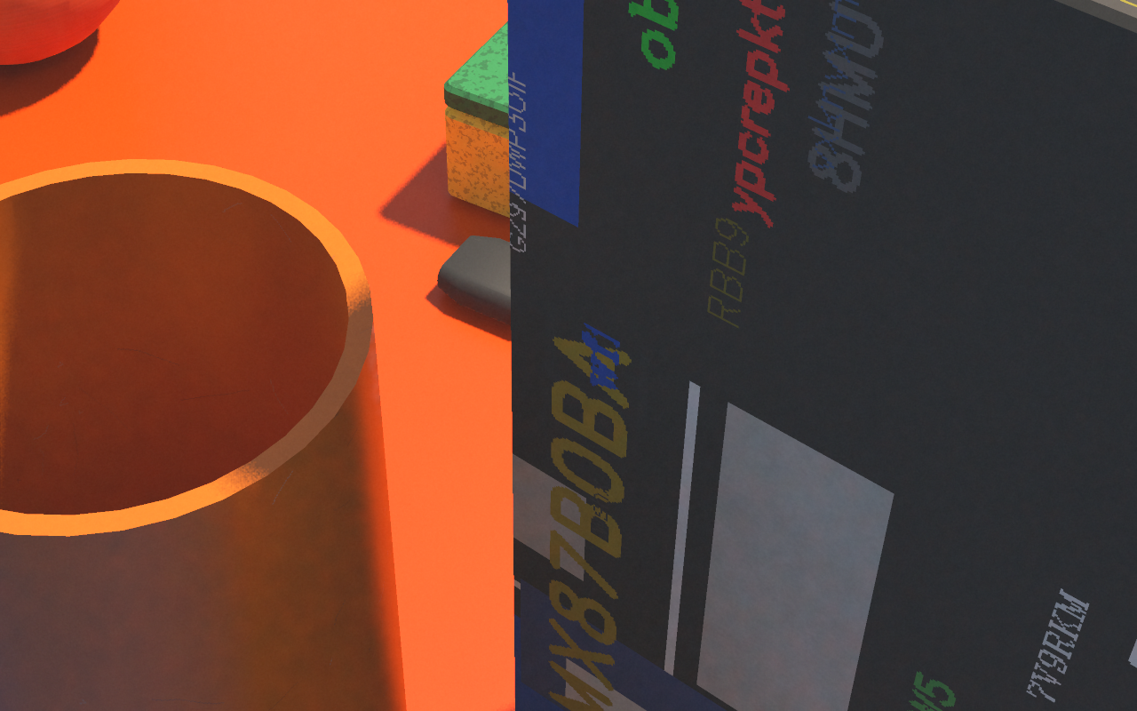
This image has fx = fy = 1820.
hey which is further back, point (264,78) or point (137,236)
point (264,78)
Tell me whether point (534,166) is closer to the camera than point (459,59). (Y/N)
Y
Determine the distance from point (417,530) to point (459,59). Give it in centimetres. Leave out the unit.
15
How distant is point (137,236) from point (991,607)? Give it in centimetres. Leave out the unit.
12
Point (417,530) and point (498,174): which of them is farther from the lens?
point (498,174)
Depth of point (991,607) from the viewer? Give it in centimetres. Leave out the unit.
20
